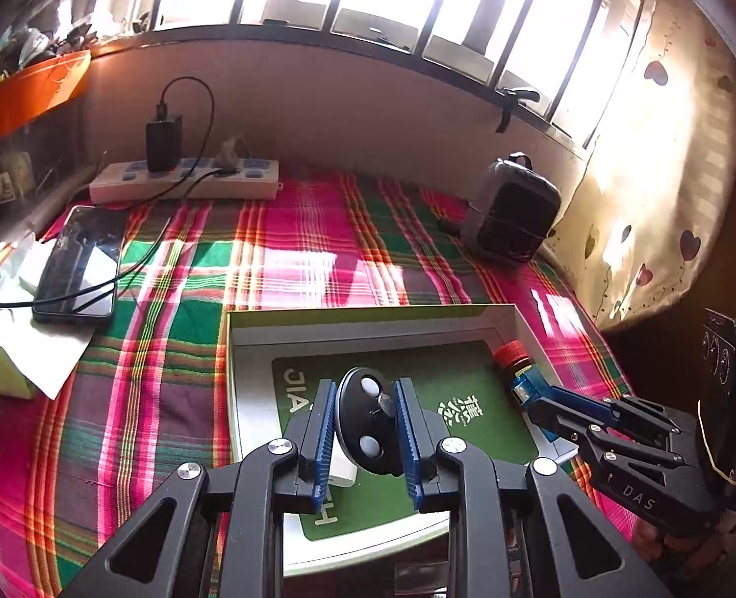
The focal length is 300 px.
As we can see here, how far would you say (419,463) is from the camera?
2.82 inches

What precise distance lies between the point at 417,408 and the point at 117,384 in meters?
0.187

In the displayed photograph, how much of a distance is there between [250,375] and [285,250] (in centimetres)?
13.9

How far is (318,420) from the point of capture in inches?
3.58

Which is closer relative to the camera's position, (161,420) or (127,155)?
(161,420)

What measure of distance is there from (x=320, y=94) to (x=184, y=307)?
35.8 centimetres

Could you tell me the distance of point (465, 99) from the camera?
0.397 meters

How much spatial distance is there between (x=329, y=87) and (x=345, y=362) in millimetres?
389

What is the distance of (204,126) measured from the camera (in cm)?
35.4

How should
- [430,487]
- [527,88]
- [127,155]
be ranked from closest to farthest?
[430,487] → [127,155] → [527,88]

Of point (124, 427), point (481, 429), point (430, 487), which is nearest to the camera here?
point (430, 487)

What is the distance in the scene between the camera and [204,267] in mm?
234

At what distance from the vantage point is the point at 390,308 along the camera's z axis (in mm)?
212

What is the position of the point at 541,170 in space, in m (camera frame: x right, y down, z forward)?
(0.348, -0.261, 0.497)

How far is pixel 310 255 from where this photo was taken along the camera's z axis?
0.284 m

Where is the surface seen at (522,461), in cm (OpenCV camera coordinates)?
(12.1, 12.4, 18.7)

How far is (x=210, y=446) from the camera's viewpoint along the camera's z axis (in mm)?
141

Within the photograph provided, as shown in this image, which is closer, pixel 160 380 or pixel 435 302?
pixel 160 380

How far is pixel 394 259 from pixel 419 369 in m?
0.139

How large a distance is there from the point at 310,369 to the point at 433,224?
0.980 feet

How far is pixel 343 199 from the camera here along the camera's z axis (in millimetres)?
391

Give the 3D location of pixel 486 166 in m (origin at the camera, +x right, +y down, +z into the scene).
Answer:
(0.217, -0.245, 0.486)

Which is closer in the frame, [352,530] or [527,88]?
[352,530]
